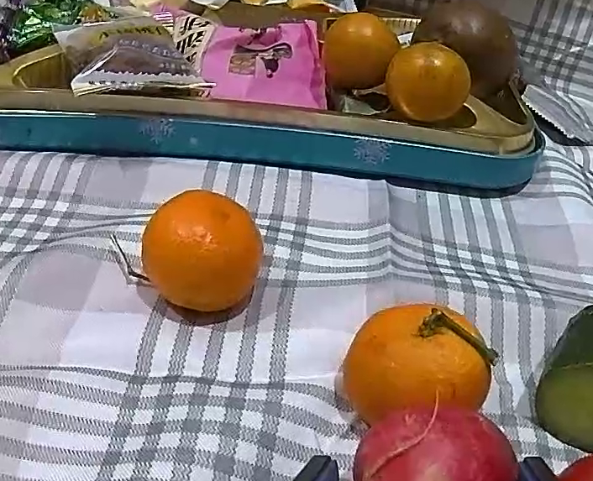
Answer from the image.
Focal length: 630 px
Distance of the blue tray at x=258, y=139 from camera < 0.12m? No.
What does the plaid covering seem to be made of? It seems to be made of woven fabric.
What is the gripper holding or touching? A round pinkish-red item, like a radish
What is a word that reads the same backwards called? It is called a palindrome.
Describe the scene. A grey and white plaid cloth is spread out with orange citrus fruits, a round pinkish-red item and a cut green item on it. Behind them is a blue and gold tray holding wrapped snacks, more orange fruits and a dark round fruit. Dark gripper tips show at the bottom edge.
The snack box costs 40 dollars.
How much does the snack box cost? The snack box costs 40 dollars.
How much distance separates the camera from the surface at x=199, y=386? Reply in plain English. The surface at x=199, y=386 lies at roughly 0.183m from the camera.
